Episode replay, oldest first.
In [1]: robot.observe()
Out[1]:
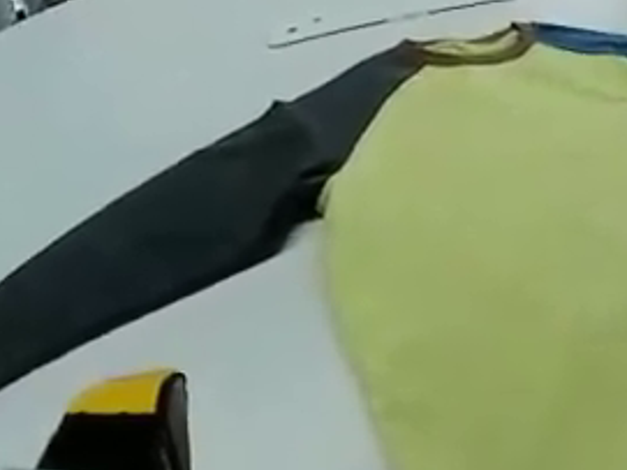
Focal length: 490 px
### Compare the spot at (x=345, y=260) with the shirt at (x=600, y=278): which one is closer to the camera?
Of the shirt at (x=600, y=278) and the spot at (x=345, y=260), the one nearer the lens is the shirt at (x=600, y=278).

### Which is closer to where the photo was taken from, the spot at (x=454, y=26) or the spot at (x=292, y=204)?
Between the spot at (x=454, y=26) and the spot at (x=292, y=204), the one closer to the camera is the spot at (x=292, y=204).

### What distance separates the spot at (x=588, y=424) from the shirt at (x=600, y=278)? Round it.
From the spot at (x=588, y=424) to the shirt at (x=600, y=278) it is 8 centimeters.

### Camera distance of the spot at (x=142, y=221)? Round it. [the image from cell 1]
The depth of the spot at (x=142, y=221) is 32 centimeters.

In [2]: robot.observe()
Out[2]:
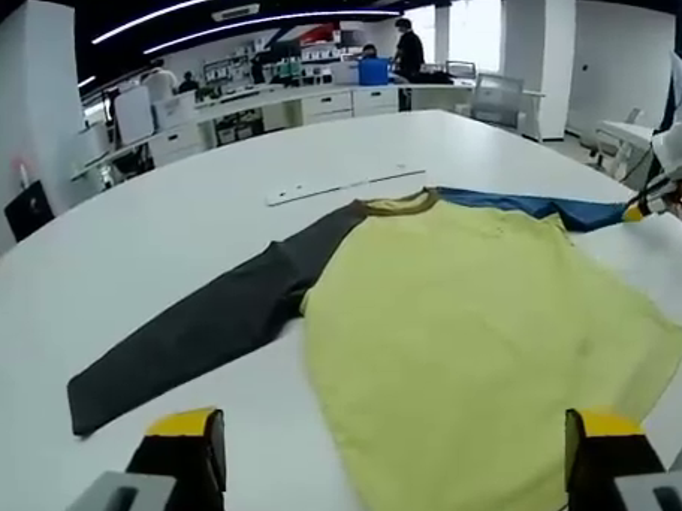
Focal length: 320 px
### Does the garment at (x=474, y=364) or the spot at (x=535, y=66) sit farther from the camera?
Between the garment at (x=474, y=364) and the spot at (x=535, y=66), the more distant from the lens is the spot at (x=535, y=66).

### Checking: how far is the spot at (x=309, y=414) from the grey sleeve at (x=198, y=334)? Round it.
The segment joining the spot at (x=309, y=414) and the grey sleeve at (x=198, y=334) has a length of 14 centimeters.

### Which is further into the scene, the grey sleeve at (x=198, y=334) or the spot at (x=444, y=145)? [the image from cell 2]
Given the grey sleeve at (x=198, y=334) and the spot at (x=444, y=145), the farther one from the lens is the spot at (x=444, y=145).

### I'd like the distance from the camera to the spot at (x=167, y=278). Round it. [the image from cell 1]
The estimated depth of the spot at (x=167, y=278) from the camera is 28 centimeters.

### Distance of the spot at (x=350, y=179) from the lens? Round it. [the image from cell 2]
Measured from the camera, the spot at (x=350, y=179) is 55 centimeters away.

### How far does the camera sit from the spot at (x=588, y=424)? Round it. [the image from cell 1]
Measured from the camera, the spot at (x=588, y=424) is 17 centimeters away.

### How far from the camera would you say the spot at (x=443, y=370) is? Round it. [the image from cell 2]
The spot at (x=443, y=370) sits 22 centimeters from the camera.

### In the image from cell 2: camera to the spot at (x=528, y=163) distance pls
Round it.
The distance from the camera to the spot at (x=528, y=163) is 59 centimeters.

